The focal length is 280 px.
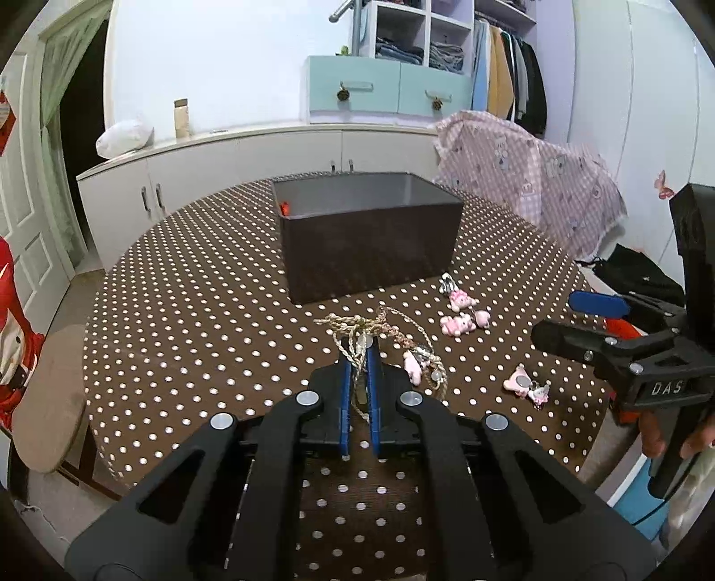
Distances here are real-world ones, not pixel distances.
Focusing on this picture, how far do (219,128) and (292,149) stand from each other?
0.588 meters

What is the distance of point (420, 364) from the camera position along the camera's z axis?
0.492 ft

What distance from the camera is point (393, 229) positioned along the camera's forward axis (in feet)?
0.616

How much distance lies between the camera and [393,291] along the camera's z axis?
21.2 centimetres

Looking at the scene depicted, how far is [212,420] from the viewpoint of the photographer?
2.44 inches

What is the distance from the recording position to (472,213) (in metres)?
0.362

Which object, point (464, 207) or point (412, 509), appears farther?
point (464, 207)

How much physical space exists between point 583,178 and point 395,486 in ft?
3.683

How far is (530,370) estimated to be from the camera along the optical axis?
0.148 meters

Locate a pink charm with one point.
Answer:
[412,365]

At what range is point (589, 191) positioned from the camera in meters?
0.740

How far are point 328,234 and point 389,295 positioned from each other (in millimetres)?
68

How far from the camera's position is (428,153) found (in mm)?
1031

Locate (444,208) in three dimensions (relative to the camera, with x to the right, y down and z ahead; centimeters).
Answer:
(6.3, -5.1, 19.4)

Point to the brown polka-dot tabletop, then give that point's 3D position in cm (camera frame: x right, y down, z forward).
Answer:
(201, 340), at (-10.3, 4.2, 15.7)

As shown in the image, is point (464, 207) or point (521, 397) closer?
point (521, 397)

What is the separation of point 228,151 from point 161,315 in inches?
33.83

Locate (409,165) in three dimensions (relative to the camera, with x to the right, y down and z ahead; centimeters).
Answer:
(20.0, -44.8, 104.0)

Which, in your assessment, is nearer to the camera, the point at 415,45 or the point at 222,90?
the point at 415,45

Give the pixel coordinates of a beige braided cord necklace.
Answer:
(358, 329)
